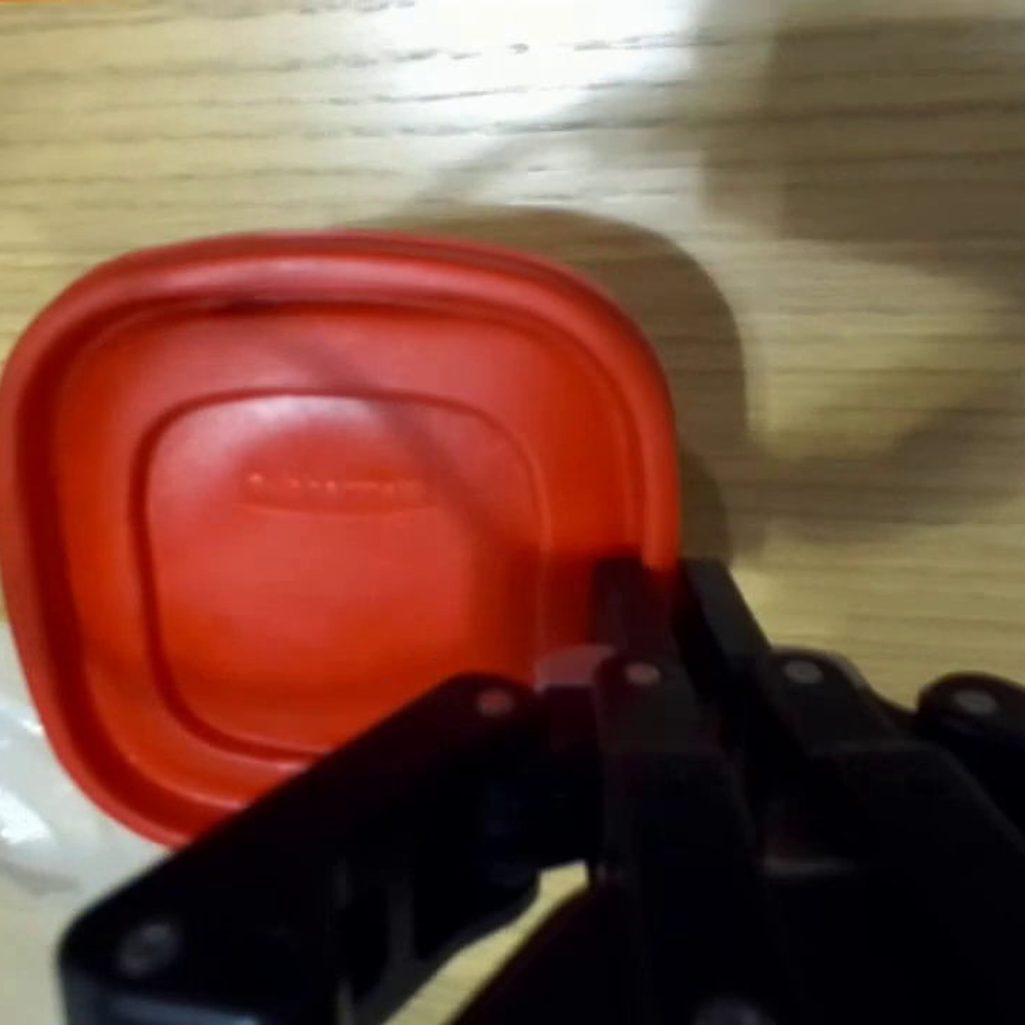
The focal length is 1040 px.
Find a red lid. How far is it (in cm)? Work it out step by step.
Location: (336, 424)
Endpoints: (10, 616), (631, 322)
Size in pixels = sqrt((631 - 10)^2 + (616 - 322)^2) = 687 px
Physical size: about 11.6 cm
Distance from the camera = focal length * physical size / size in pixels = 1040 * 11.6 / 687 = 17.6 cm
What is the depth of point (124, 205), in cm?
24.6
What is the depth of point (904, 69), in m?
0.201
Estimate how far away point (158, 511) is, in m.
0.177
